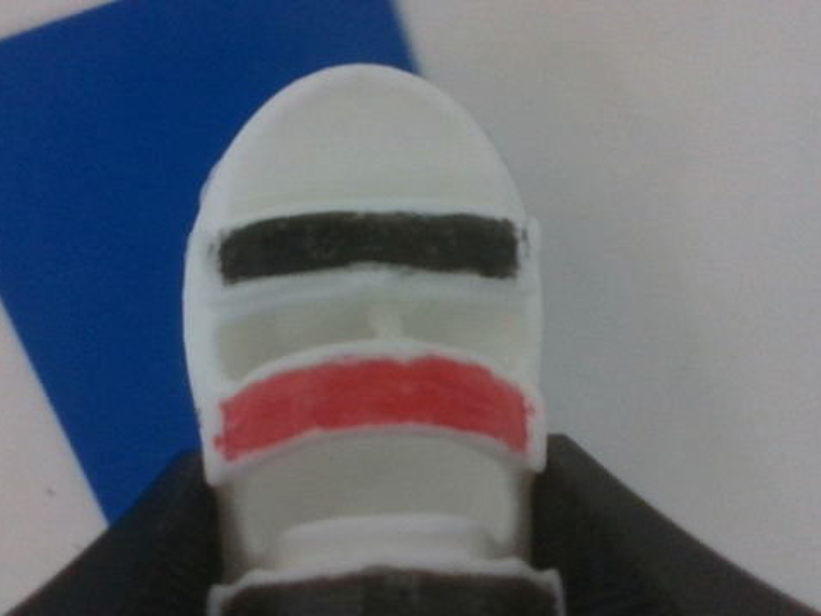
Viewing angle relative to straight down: 18°
